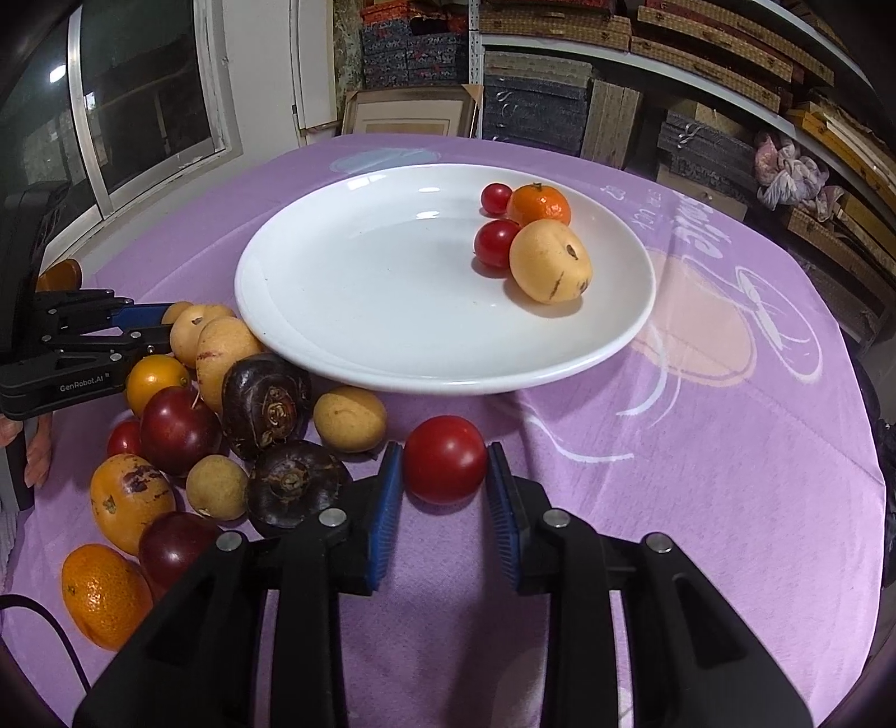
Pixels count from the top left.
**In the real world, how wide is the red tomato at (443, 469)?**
Around 2.8 centimeters.

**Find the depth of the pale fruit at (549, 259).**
Around 16.2 centimeters.

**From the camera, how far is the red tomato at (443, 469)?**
Around 10.9 centimeters.

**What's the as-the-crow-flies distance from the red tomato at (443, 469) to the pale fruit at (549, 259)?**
Around 11.6 centimeters.

